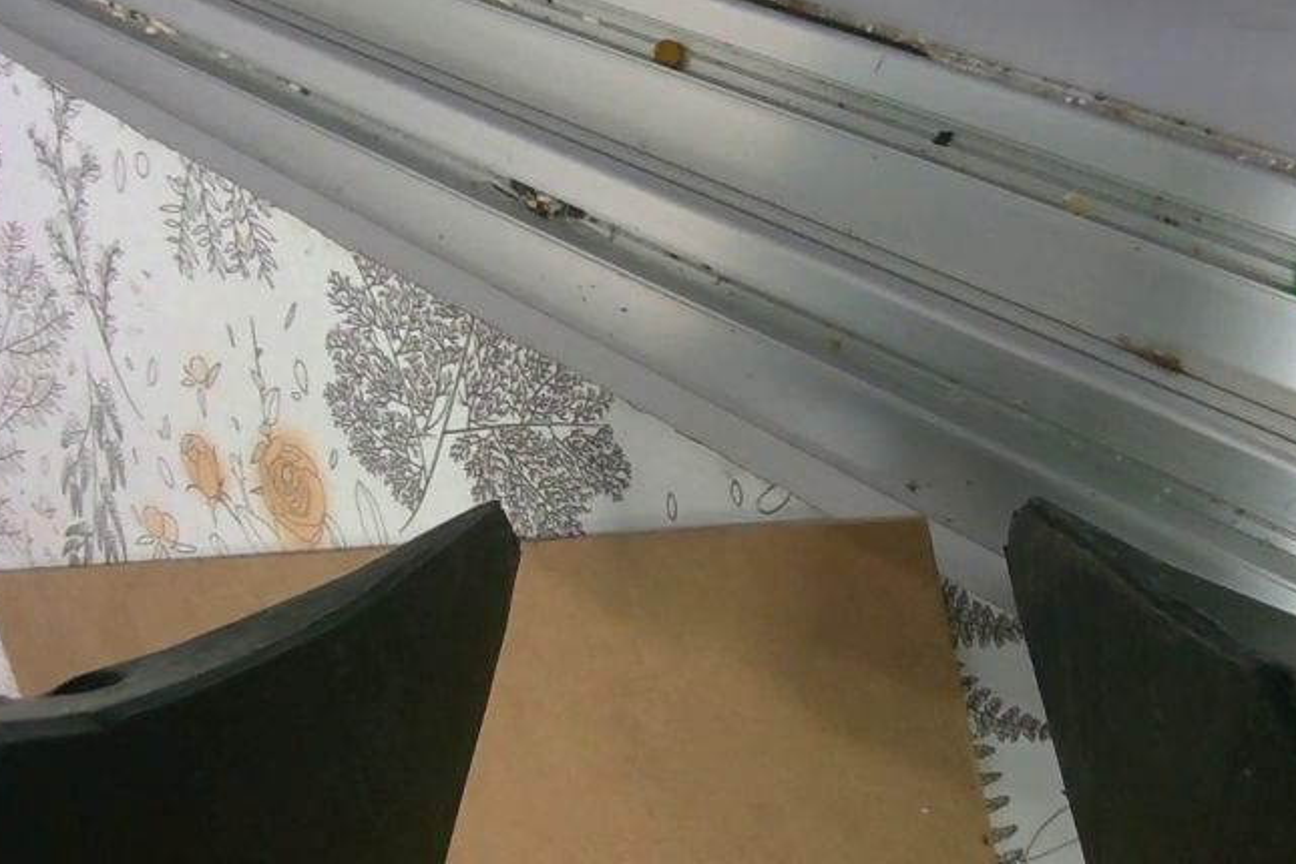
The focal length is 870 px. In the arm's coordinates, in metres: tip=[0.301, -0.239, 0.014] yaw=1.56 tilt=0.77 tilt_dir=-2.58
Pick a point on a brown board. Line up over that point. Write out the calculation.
Brown board: at (724, 714)
Spot straight below the gripper: (790, 478)
Offset right in the image ≈ -0.014 m
Offset up in the image ≈ -0.053 m
Image right, in the arm's axes = (cos(yaw), sin(yaw)) = (cos(1.56), sin(1.56)) = (0.011, 1.000)
Image up, in the arm's axes = (-sin(yaw), cos(yaw)) = (-1.000, 0.011)
Move = offset right · image right + offset up · image up = -0.014 · (0.011, 1.000) + (-0.053) · (-1.000, 0.011) = (0.053, -0.015) m
Target = tip + move = (0.301, -0.239) + (0.053, -0.015) = (0.354, -0.254) m
Distance to move = √(0.053² + (-0.015)²) = 0.055 m
Lined up before the move (within 0.02 m)? 0.055 ≥ 0.02, so no
